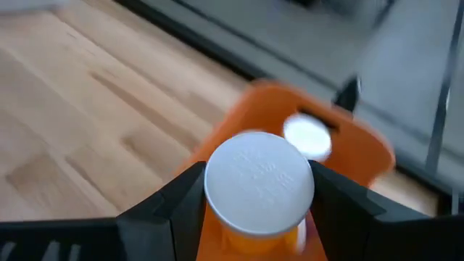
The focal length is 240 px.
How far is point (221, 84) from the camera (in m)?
0.345
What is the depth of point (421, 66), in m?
2.191
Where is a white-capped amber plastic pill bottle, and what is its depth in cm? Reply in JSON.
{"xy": [259, 190], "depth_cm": 9.1}
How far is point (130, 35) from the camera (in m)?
0.374
